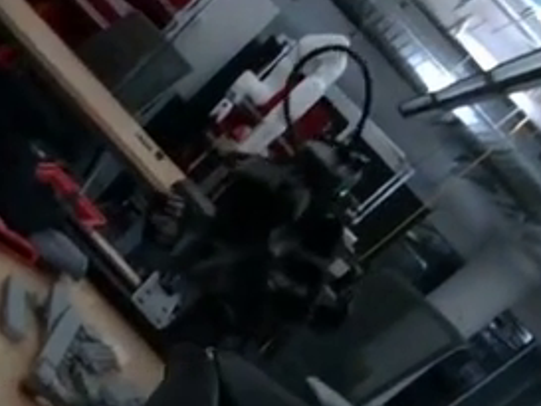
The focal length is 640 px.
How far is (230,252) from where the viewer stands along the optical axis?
56.5cm

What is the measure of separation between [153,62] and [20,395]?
264.8cm

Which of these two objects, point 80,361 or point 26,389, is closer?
point 26,389

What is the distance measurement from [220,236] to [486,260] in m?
4.18

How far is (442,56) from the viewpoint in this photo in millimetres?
4227

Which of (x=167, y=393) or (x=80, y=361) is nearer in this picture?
(x=167, y=393)

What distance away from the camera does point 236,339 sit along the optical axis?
71.1 centimetres

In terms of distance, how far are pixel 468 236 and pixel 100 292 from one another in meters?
4.10

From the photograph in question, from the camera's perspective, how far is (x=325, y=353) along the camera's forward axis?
2.35 m

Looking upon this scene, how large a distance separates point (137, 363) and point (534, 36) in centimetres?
388.9

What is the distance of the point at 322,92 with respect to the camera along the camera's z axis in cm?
295.6

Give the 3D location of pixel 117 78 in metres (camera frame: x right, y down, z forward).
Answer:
(-0.685, -0.558, 2.854)

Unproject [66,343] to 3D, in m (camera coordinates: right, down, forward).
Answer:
(-0.162, 0.111, 0.485)

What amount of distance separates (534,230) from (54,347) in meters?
4.44

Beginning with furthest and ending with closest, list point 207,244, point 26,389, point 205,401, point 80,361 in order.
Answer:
point 207,244 > point 80,361 > point 26,389 > point 205,401

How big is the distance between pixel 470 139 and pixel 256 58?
5.068ft

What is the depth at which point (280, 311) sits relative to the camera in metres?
0.60

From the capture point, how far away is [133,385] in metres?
0.57

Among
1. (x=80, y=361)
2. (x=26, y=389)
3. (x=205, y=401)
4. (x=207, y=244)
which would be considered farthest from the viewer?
(x=207, y=244)

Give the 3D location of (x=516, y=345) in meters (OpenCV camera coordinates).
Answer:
(1.562, 0.937, 4.443)

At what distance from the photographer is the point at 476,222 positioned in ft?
14.84

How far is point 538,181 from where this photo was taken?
4419 mm
